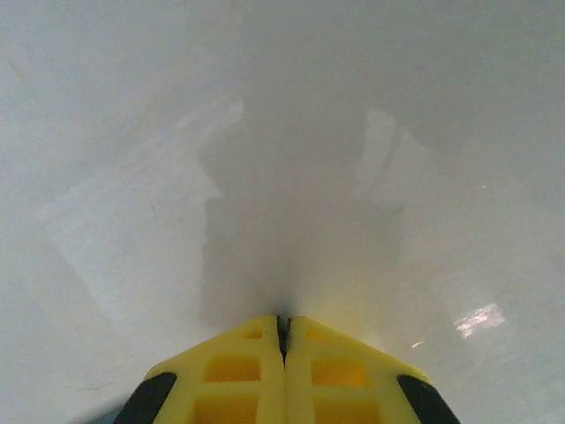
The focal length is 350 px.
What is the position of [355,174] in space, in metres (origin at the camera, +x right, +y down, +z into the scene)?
(0.018, -0.009, 0.082)

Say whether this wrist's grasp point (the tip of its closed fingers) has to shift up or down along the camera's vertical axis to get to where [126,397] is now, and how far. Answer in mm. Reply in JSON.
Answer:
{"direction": "down", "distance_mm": 22}

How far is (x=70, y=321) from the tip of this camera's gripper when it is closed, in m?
0.06

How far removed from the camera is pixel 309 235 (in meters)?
0.09

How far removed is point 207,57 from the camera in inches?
3.03

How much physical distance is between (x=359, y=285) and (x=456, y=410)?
0.159 feet

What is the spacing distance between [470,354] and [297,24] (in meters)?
0.09

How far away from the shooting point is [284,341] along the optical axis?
0.261ft

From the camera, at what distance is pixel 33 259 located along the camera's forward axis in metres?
0.09

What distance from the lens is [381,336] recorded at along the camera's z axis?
0.09 m

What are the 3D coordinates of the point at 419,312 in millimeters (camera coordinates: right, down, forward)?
(36, 26, 90)

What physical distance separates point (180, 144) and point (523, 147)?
3.12 inches

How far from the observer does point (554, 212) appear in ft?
0.27

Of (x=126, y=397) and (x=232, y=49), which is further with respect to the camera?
(x=126, y=397)

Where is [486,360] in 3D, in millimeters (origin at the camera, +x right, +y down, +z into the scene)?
(56, 40, 93)

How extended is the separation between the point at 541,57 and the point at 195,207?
84 mm

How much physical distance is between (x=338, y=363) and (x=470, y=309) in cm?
4.2

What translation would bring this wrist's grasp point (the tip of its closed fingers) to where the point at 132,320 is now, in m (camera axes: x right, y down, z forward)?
(-0.042, -0.004, 0.001)

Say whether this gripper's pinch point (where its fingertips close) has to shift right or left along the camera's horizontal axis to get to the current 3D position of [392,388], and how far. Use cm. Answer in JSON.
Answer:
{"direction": "right", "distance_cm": 1.8}

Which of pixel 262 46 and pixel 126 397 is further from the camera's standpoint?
pixel 126 397

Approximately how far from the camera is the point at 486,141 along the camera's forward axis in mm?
78

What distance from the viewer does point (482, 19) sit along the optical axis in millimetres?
72

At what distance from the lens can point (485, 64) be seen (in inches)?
2.92

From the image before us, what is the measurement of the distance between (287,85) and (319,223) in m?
0.03
